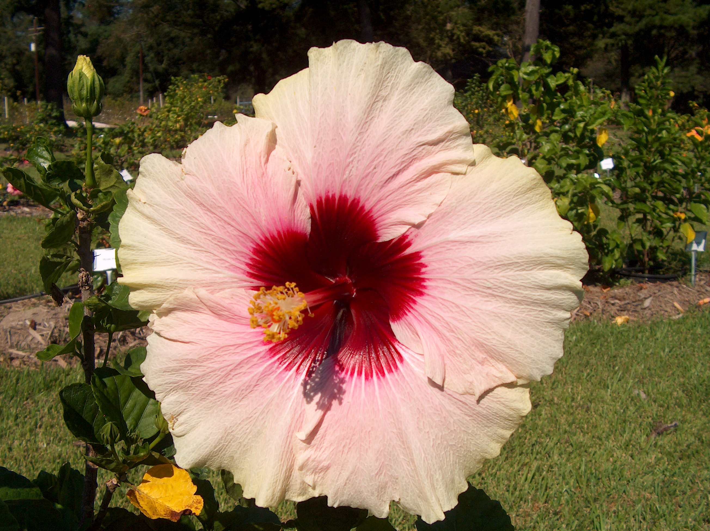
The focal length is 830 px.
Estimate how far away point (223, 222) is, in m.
0.330
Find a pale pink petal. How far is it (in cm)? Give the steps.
Location: (494, 279)
Edge pixels: (473, 394), (515, 157)
Size in pixels = √((515 − 473)² + (394 − 157)²) = 241 px
True size ≈ 9.0 cm
Distance = focal length × true size / size in pixels = 830 × 9.0 / 241 = 31.0 cm
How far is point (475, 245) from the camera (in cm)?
31.6
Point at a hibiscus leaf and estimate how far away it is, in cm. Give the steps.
Location: (125, 402)
Edge pixels: (95, 370), (155, 434)
Size in pixels = √((155 − 95)² + (434 − 370)²) = 88 px
True size ≈ 3.9 cm
Distance = focal length × true size / size in pixels = 830 × 3.9 / 88 = 36.8 cm
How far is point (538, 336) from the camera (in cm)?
31.0
